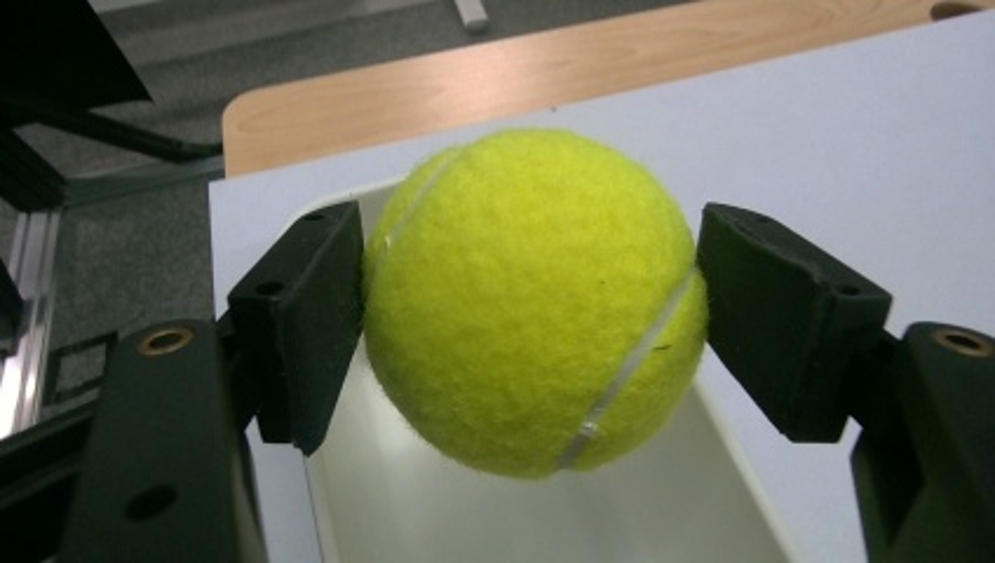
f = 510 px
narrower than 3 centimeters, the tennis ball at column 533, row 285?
no
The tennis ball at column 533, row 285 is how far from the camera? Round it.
Its depth is about 9 centimeters.
